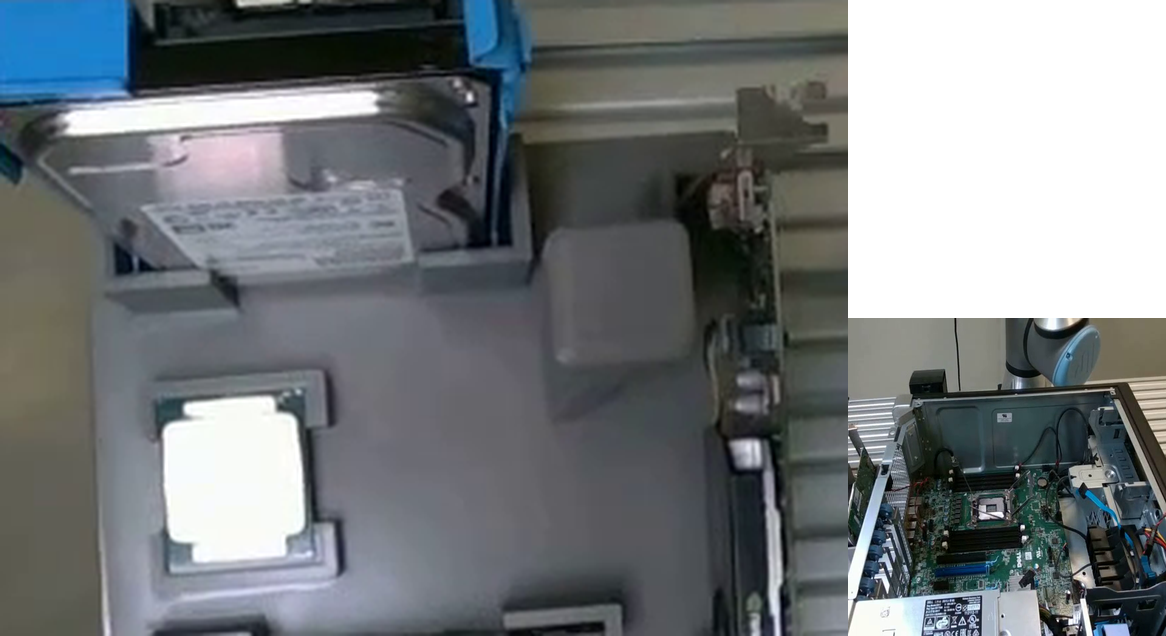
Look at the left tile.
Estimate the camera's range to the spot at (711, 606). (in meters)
0.341
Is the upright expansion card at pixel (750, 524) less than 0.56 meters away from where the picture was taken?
yes
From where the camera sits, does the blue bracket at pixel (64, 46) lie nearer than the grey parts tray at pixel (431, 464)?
yes
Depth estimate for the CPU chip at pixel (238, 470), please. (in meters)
0.341
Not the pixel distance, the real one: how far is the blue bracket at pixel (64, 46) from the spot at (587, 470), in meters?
0.204
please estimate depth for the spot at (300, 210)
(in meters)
0.280
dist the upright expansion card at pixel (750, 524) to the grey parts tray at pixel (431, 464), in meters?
0.114
